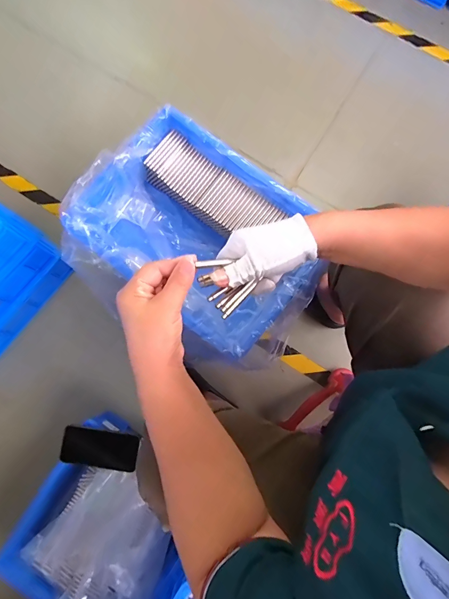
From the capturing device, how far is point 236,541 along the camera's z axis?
302 millimetres

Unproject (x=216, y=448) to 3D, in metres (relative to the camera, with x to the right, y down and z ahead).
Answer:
(-0.008, 0.148, 0.325)

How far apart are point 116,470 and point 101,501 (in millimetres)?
59

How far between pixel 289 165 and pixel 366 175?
0.676ft

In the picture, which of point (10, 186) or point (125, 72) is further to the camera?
point (125, 72)

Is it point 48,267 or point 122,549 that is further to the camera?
point 48,267

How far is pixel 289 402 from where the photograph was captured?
0.819m

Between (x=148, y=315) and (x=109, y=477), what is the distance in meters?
0.546

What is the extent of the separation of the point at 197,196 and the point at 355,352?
41.4cm

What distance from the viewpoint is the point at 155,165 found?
2.071ft

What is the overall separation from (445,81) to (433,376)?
1.179 m

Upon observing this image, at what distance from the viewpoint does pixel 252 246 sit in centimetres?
33.5

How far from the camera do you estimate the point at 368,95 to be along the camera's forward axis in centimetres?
109.4

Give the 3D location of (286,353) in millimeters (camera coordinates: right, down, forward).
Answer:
(161, 139, 843)

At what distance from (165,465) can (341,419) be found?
0.189 metres

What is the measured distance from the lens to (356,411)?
32.0 cm

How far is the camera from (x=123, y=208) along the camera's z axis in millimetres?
679

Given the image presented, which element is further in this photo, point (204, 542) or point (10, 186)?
point (10, 186)

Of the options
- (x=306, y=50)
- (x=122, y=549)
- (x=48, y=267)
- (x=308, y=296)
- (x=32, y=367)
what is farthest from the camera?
(x=306, y=50)

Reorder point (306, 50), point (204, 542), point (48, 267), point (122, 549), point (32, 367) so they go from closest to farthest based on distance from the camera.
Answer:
point (204, 542) < point (122, 549) < point (48, 267) < point (32, 367) < point (306, 50)

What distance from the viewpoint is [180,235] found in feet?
2.227

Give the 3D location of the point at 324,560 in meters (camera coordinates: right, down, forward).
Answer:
(0.066, 0.172, 0.216)

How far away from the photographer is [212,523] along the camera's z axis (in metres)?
0.305
